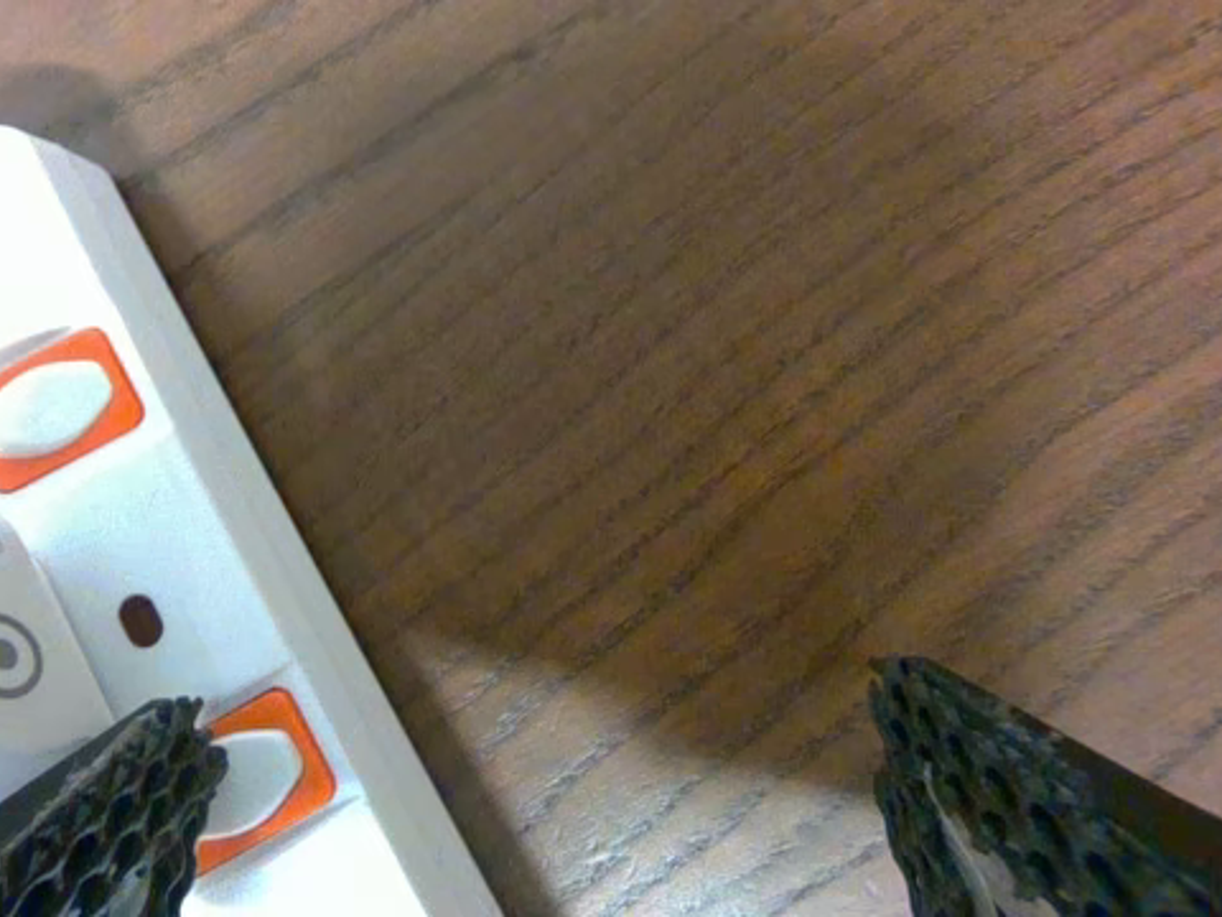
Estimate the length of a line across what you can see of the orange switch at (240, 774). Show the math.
Actual size ≈ 1.5 cm
Edge pixels: (213, 723), (273, 836)
Size in the image = √((273 - 213)² + (836 - 723)²) = 128 px
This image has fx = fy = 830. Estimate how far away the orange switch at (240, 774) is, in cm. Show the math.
Depth = focal length × actual size / size in the image = 830 × 1.5 / 128 = 9.7 cm
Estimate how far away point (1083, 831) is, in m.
0.065
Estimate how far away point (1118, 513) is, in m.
0.098
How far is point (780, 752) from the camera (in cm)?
10.7
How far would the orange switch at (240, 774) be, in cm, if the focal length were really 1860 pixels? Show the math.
Depth = focal length × actual size / size in the image = 1860 × 1.5 / 128 = 21.8 cm
